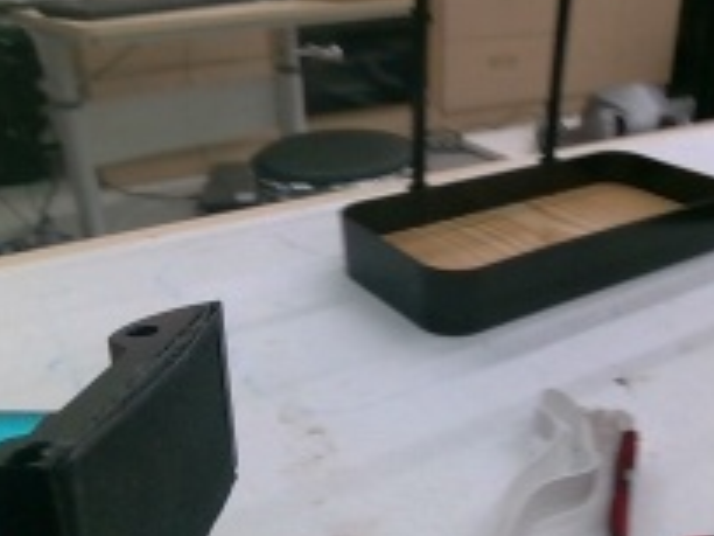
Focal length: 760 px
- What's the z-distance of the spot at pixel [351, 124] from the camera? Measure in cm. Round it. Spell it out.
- three hundred four centimetres
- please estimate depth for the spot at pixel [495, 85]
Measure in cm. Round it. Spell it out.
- three hundred twenty-seven centimetres
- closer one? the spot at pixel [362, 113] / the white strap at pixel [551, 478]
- the white strap at pixel [551, 478]
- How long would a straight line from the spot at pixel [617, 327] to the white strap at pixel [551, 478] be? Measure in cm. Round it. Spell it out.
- eleven centimetres
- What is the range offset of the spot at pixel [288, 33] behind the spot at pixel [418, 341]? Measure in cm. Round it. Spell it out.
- one hundred seventy-five centimetres
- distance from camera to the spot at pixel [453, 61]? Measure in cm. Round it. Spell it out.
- three hundred fourteen centimetres
